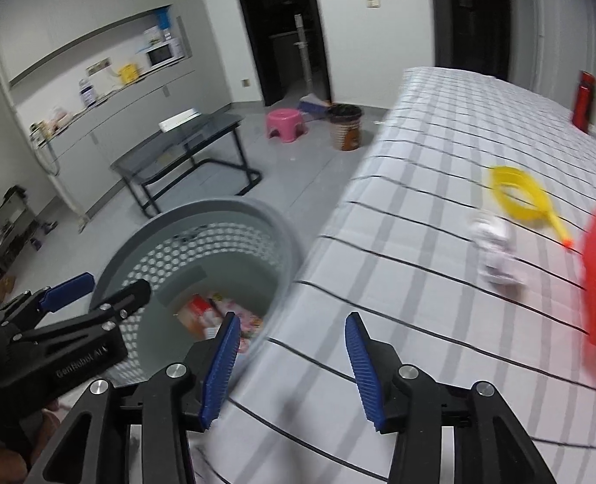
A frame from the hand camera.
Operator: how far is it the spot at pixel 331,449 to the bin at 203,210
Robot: About 0.309 metres.
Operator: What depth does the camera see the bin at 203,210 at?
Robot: About 0.339 metres.
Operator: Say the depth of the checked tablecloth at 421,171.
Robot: About 0.264 metres.
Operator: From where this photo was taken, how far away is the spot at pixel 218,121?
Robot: About 1.395 metres.
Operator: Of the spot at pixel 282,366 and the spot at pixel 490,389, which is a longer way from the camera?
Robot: The spot at pixel 282,366.
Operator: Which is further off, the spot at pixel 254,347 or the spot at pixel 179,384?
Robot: The spot at pixel 254,347.
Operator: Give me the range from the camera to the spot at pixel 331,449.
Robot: About 0.114 metres.
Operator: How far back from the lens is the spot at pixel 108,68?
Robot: About 1.628 metres.
